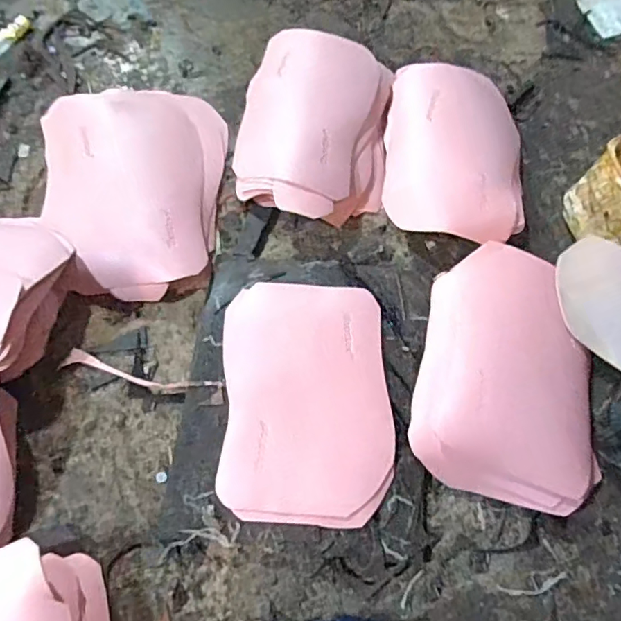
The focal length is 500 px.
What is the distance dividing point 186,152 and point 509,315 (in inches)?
17.66

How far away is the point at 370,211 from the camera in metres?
0.67

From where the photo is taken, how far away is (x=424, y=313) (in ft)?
1.99

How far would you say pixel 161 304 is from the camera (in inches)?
24.29

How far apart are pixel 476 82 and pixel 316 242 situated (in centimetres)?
31.0

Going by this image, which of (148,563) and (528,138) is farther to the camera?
(528,138)

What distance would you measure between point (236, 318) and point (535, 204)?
0.43 metres

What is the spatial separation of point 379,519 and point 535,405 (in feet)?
0.69

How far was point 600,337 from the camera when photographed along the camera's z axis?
1.912ft

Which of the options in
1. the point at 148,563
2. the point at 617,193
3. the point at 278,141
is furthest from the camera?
the point at 278,141

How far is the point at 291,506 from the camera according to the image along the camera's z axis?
1.696ft

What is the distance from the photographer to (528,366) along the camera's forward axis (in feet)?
1.85

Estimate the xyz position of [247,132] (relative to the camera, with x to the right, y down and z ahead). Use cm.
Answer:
(-8.4, -23.9, 67.9)

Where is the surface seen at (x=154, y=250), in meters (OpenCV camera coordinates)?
(-0.183, -0.070, 0.593)

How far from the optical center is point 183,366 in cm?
57.9

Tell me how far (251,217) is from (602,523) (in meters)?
0.53

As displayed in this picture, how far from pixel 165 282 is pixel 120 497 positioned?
23.9cm

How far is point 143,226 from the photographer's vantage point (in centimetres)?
59.8

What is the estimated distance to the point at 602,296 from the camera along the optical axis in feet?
1.88

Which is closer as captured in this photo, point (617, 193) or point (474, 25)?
point (617, 193)

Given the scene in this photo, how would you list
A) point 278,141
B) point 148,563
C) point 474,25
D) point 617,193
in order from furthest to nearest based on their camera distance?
point 474,25 > point 278,141 > point 617,193 > point 148,563

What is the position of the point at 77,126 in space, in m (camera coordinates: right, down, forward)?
(-0.294, -0.233, 0.638)

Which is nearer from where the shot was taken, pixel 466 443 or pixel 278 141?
pixel 466 443
